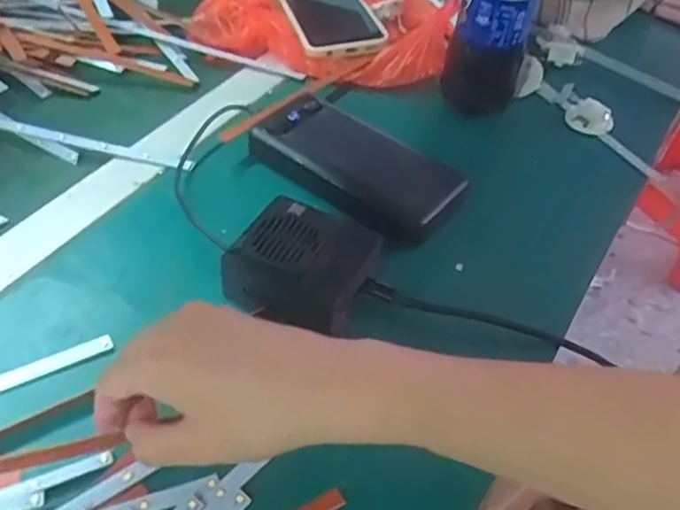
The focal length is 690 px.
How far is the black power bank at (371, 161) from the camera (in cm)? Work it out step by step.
Endpoints: (260, 123), (447, 220)
Physical span ≈ 15.3 cm
Span in the image = √((447 - 260)² + (220 - 123)²) = 211 px
Depth = focal length · physical span / span in the image = 690 · 15.3 / 211 = 50.0 cm
